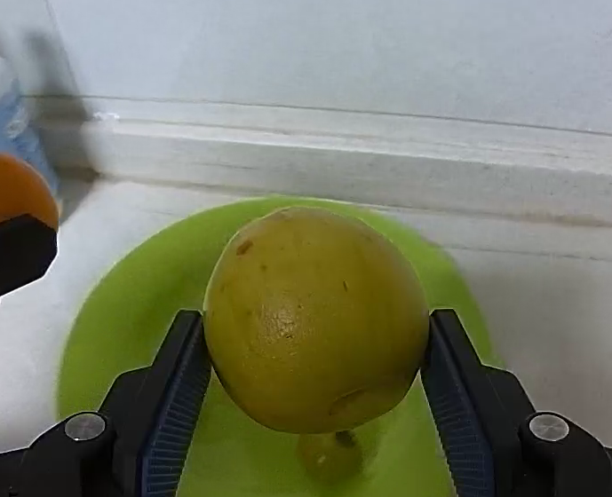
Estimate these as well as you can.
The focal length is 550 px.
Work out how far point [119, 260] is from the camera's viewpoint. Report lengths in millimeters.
approx. 342 millimeters

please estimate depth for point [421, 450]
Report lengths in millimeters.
approx. 234 millimeters

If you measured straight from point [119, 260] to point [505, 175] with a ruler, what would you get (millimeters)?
approx. 250 millimeters

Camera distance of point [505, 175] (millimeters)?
approx. 317 millimeters

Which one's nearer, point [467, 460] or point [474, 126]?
point [467, 460]

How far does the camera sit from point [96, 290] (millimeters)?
approx. 299 millimeters

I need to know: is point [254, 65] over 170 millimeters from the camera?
yes

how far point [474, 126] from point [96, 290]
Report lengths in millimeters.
approx. 242 millimeters

